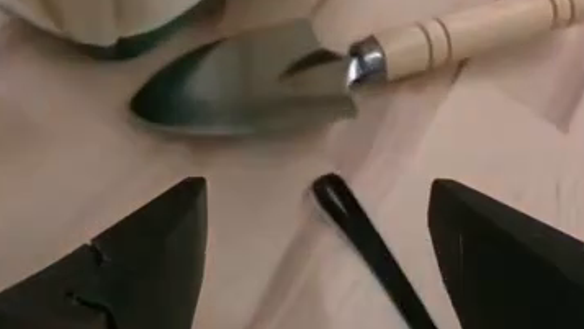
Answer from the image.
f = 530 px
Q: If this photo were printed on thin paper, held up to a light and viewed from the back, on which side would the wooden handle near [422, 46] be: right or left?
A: left
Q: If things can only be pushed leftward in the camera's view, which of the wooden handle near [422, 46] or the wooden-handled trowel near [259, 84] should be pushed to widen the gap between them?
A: the wooden-handled trowel
